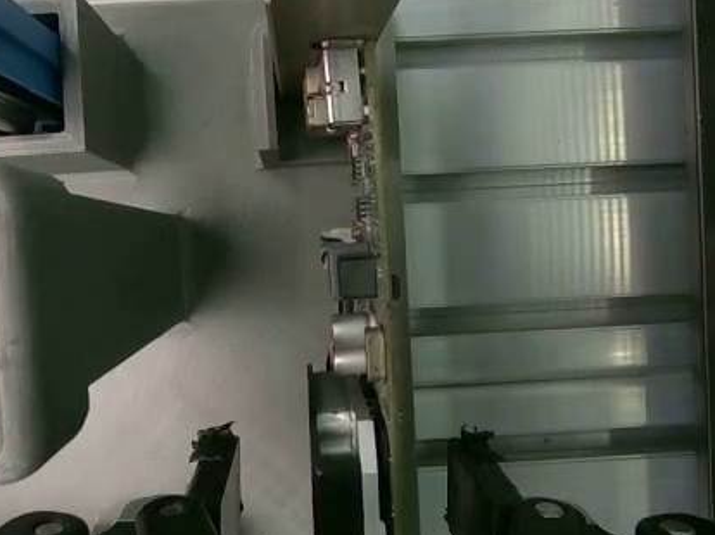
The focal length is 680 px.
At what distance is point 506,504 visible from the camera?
0.378 ft

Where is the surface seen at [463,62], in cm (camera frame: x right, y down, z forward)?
(3.2, -6.1, 20.4)

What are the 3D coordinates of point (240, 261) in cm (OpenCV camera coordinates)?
(-3.4, -0.2, 19.8)

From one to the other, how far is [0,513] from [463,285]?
6.03 inches

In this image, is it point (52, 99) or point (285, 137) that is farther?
point (285, 137)

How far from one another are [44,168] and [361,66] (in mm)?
101

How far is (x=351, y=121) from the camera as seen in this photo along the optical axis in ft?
0.385

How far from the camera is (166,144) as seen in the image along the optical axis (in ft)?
0.638

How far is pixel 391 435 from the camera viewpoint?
0.125 meters

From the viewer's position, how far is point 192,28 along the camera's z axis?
0.193m

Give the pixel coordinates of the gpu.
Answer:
(363, 280)

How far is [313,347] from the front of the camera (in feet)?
0.657

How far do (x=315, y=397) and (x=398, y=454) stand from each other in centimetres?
2.0

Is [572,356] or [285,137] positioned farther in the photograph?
[572,356]

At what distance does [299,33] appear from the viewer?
10.6 cm

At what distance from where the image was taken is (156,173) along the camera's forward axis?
0.638 feet
